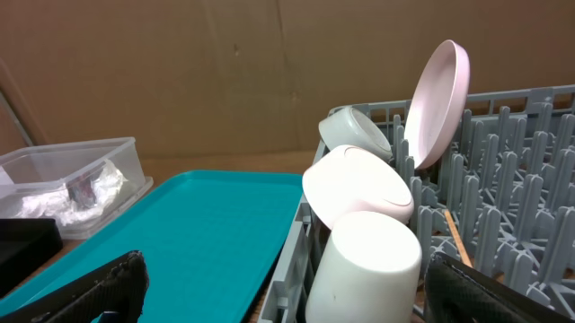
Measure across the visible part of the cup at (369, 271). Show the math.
True size ≈ 5.9 cm
Endpoints: (319, 264), (417, 279)
Apparent size = sqrt((417 - 319)^2 + (279 - 264)^2) = 99 px
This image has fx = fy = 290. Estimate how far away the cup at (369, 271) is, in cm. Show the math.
Distance from the camera = focal length * true size / apparent size = 290 * 5.9 / 99 = 17.3 cm
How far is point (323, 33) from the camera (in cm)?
54.0
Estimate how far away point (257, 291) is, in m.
0.312
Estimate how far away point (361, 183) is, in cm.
26.8
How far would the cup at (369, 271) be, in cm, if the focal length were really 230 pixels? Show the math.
Distance from the camera = focal length * true size / apparent size = 230 * 5.9 / 99 = 13.7 cm
